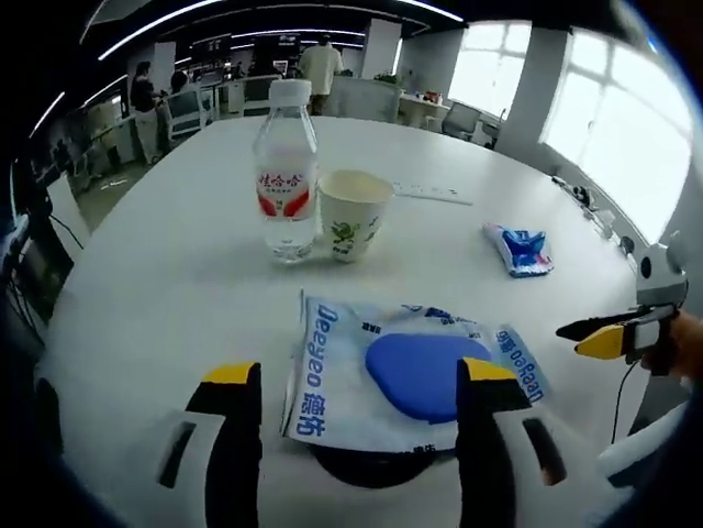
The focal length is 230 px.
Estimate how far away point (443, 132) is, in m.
2.51
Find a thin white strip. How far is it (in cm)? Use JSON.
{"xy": [434, 193], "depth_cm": 41.1}
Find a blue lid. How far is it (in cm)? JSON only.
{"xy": [412, 374], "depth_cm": 14.2}
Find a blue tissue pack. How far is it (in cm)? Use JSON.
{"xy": [521, 248], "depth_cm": 30.5}
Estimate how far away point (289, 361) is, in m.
0.17
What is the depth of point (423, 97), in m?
2.74
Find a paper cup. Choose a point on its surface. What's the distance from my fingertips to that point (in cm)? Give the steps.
Where the fingertips would meet: at (354, 351), depth ~ 12.4 cm
Paper cup: at (354, 215), depth ~ 20.3 cm
Ahead = object depth - fingertip depth = 20.3 - 12.4 = 7.9 cm
Right of the fingertips ~ -0.2 cm
Down from the fingertips ~ -9.2 cm
Straight-line distance = sqrt(ahead**2 + right**2 + down**2) = sqrt(7.9**2 + (-0.2)**2 + (-9.2)**2) = 12.1 cm
